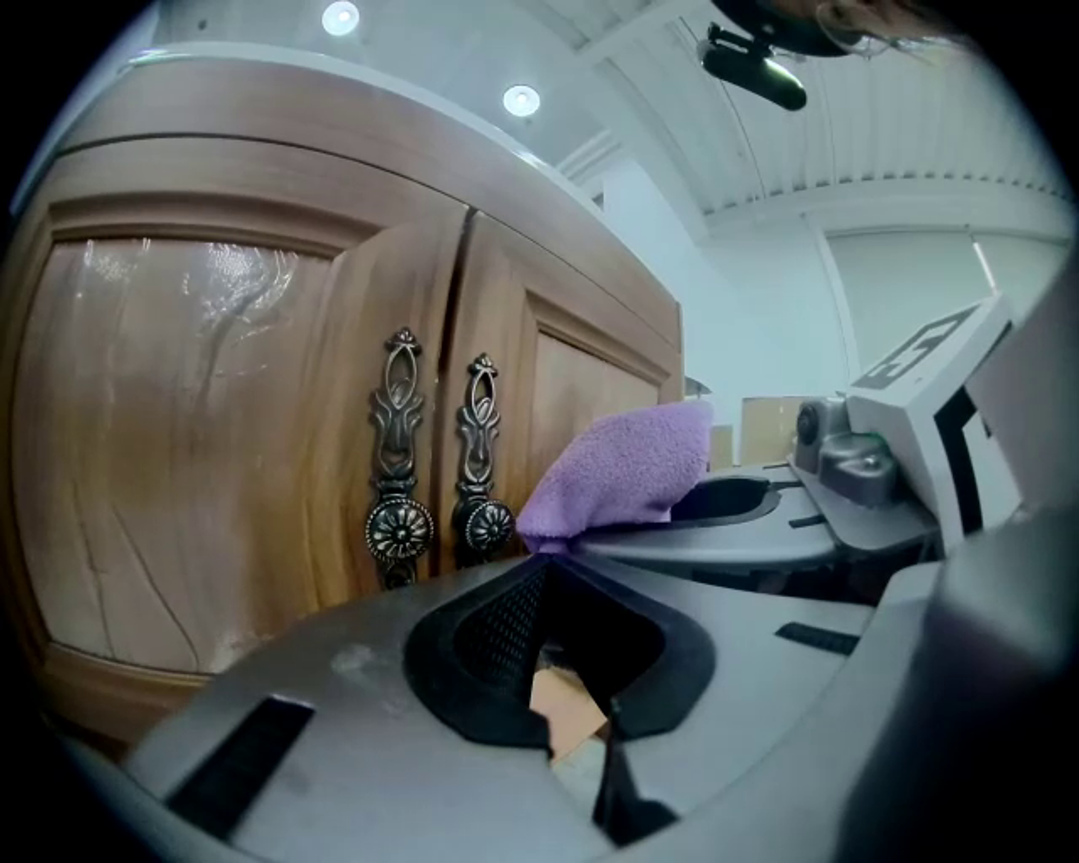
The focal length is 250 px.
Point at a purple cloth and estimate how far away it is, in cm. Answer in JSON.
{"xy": [624, 472], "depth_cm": 9.7}
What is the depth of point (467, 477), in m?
0.11
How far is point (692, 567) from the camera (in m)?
0.07
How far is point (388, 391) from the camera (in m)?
0.09
